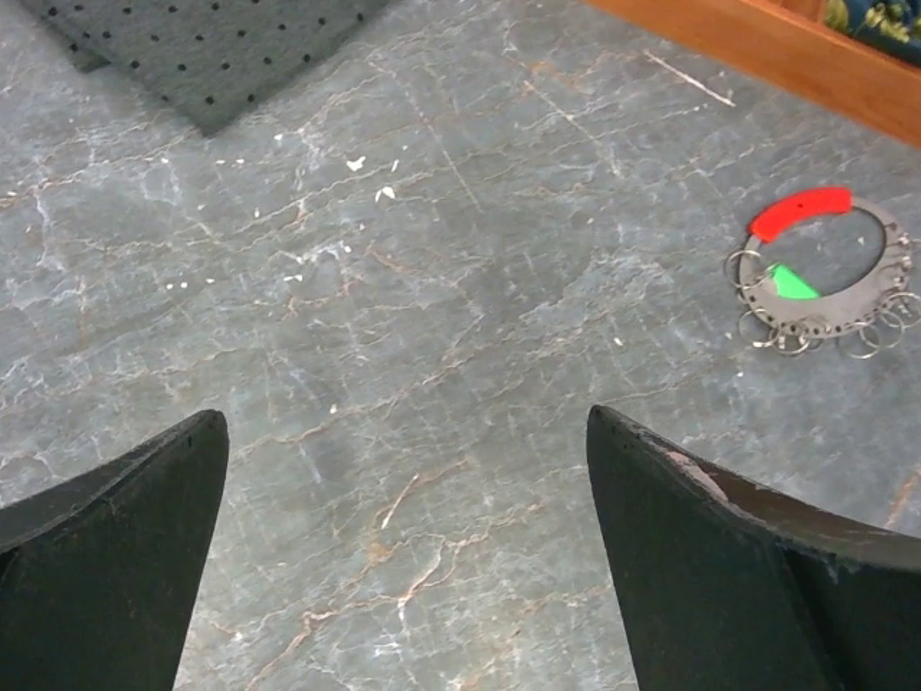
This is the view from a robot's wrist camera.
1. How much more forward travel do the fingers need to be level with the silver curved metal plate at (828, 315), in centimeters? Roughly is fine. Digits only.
18
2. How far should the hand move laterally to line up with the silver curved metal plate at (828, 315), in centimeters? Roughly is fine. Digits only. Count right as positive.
26
